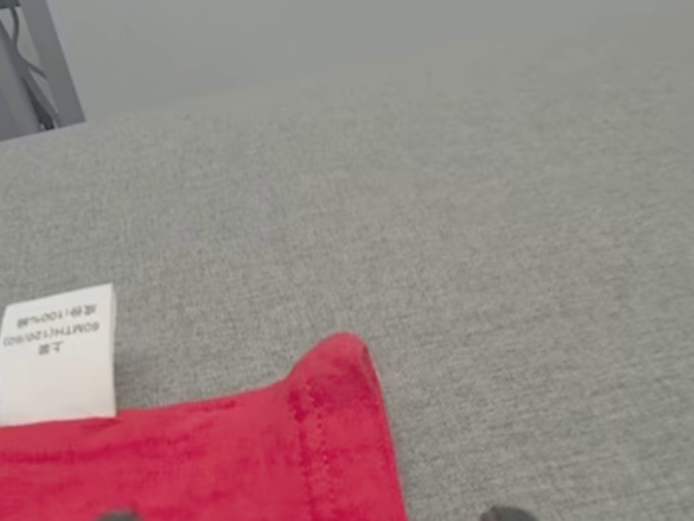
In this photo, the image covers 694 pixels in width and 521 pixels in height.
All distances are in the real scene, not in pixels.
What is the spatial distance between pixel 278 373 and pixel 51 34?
49.7 cm

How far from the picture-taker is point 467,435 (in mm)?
166

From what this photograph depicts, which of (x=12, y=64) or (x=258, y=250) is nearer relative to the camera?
(x=258, y=250)

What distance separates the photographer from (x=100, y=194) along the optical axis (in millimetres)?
279

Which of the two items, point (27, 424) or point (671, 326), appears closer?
point (27, 424)

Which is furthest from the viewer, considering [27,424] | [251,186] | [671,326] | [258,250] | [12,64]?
[12,64]

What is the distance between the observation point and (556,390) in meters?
0.18

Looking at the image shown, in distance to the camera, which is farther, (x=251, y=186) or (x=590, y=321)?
(x=251, y=186)

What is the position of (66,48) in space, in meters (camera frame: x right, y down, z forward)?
(-0.195, -0.144, 0.618)

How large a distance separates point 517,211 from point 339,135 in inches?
3.18

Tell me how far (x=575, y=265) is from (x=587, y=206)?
30 mm

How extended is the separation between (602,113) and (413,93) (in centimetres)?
6.9

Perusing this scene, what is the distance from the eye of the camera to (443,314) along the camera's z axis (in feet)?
0.66

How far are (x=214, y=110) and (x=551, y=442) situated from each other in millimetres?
225

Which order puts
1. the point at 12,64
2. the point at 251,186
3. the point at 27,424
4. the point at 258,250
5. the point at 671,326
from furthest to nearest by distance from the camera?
the point at 12,64 > the point at 251,186 > the point at 258,250 > the point at 671,326 > the point at 27,424

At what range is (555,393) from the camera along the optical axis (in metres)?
0.17

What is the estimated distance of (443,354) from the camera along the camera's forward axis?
0.19m

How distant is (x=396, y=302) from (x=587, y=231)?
0.06 m

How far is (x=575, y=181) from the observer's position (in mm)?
250

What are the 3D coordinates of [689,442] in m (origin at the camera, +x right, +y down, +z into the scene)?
(0.067, 0.035, 0.162)

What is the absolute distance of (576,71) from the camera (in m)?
0.32

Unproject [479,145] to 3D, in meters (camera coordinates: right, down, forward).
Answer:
(0.041, -0.034, 0.276)

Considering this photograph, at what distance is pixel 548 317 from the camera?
19.8 centimetres
